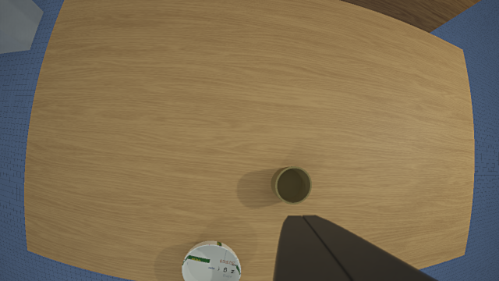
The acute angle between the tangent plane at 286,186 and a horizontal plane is 0 degrees.
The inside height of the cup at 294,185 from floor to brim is 38 mm.
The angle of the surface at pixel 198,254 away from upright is 90 degrees.
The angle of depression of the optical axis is 81 degrees.
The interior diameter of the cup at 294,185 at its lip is 52 mm.
